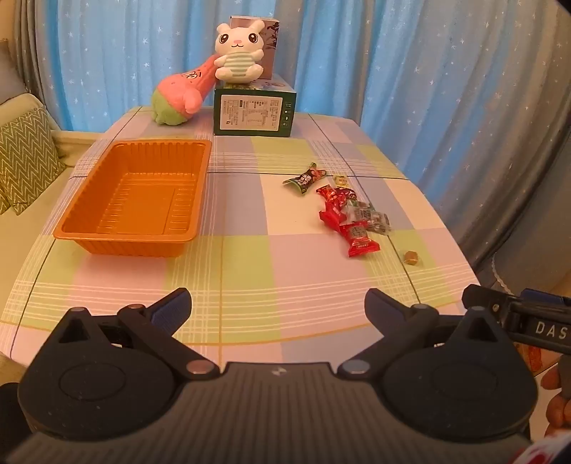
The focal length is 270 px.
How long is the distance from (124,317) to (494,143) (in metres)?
1.31

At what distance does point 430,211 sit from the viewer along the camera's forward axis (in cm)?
54.0

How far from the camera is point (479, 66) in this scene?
665mm

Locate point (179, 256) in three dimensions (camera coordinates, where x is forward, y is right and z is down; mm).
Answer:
(364, -142, 44)

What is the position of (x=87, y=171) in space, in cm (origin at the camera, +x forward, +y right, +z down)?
(47.2, -42.5, -12.1)

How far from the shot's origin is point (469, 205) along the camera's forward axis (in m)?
1.04

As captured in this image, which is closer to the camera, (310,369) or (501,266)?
(310,369)

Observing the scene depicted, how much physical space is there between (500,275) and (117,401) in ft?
4.85

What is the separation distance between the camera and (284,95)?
60.8 centimetres

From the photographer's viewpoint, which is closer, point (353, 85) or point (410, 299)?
point (410, 299)

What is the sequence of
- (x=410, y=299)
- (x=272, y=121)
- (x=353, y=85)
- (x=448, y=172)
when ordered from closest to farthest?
1. (x=410, y=299)
2. (x=272, y=121)
3. (x=353, y=85)
4. (x=448, y=172)

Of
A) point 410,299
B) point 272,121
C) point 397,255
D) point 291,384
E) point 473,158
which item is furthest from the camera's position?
point 473,158

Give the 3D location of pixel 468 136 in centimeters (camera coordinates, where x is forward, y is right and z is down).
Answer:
(88.8, 82.0, -38.3)

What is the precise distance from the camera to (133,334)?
0.224 ft

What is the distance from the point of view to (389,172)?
63.6cm

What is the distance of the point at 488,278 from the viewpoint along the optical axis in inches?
40.92

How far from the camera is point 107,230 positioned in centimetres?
37.1

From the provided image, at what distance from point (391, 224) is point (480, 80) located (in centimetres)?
83.2

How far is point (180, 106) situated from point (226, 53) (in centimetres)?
18.2

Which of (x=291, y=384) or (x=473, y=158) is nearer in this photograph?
(x=291, y=384)

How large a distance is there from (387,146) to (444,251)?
27.16 inches

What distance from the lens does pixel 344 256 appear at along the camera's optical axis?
1.347 ft

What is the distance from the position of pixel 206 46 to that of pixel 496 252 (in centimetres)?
166.1
